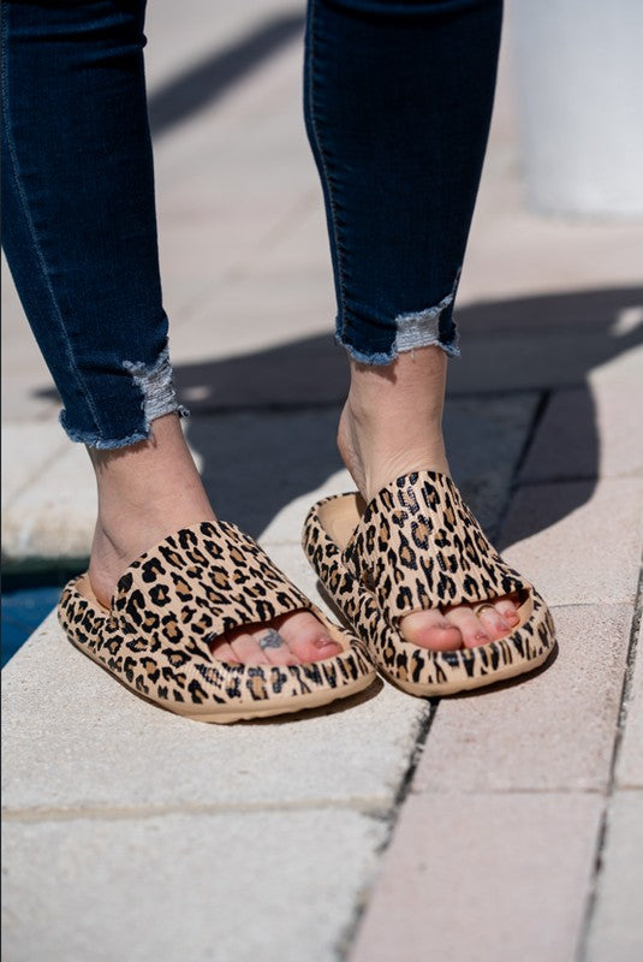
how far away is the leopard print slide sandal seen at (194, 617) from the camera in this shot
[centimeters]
The depth is 153.9 cm.
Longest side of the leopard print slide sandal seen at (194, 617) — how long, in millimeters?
I make the leopard print slide sandal seen at (194, 617) about 245 mm.
